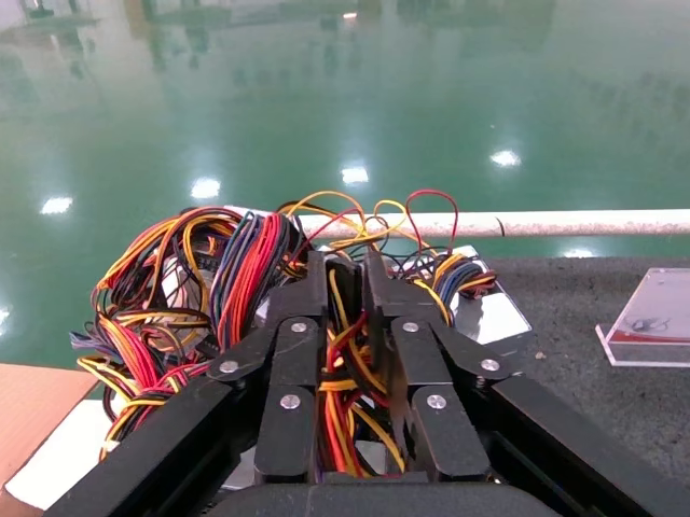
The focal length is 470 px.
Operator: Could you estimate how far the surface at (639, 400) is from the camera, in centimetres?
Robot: ~44.3 cm.
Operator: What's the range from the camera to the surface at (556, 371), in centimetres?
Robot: ~46.6 cm.
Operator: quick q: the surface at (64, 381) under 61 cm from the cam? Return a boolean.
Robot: True
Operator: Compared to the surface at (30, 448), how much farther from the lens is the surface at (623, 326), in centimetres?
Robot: ~12.6 cm.
